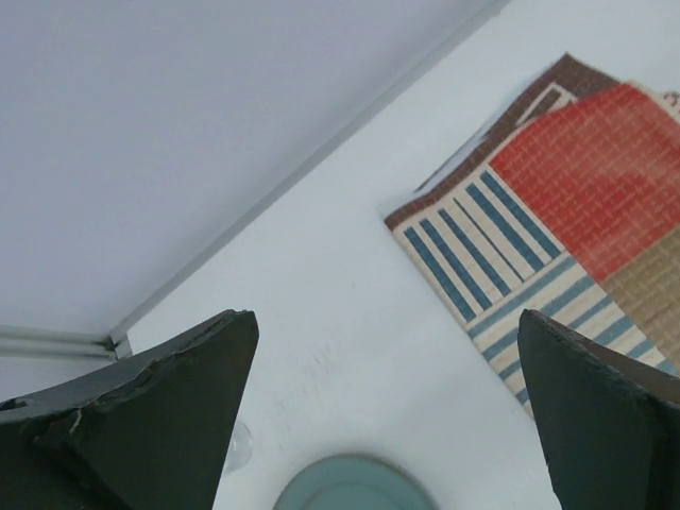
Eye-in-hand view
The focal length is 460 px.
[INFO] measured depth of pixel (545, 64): 50.0 cm.
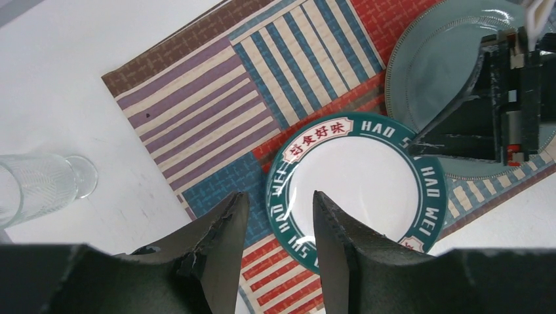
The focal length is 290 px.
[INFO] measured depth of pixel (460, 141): 26.6 cm.
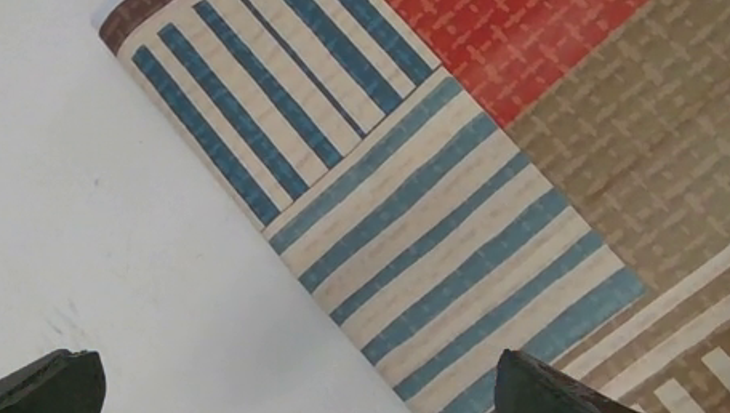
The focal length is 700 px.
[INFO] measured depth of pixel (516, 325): 35.7 cm.
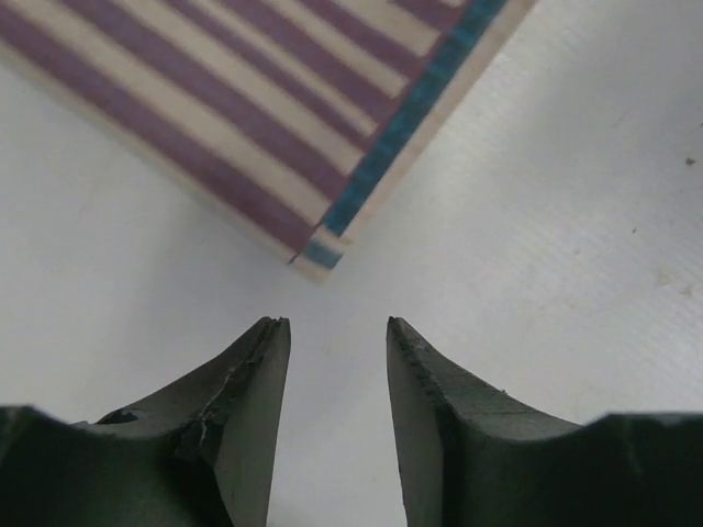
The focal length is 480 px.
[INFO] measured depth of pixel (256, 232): 21.9 cm.
